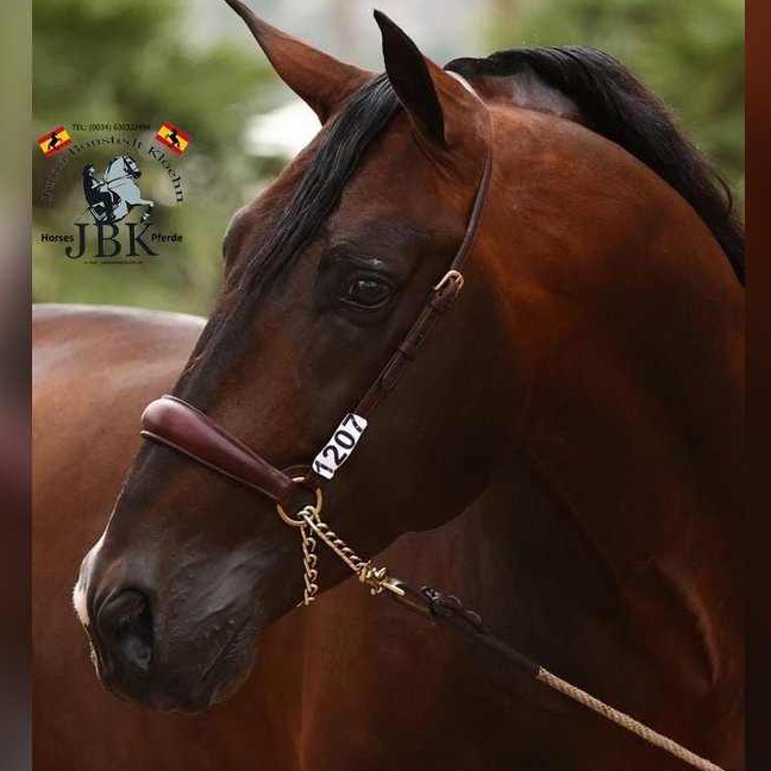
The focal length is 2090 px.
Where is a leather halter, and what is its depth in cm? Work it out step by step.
Pixel: (345, 438)
Endpoints: (208, 467), (490, 181)
Size in the image = √((490 - 208)² + (467 - 181)²) = 402 px
Actual size ≈ 35.0 cm
Depth = focal length · actual size / size in the image = 2090 · 35.0 / 402 = 182.0 cm
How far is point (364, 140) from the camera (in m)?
1.860
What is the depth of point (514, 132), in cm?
194.6
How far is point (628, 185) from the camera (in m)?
1.991
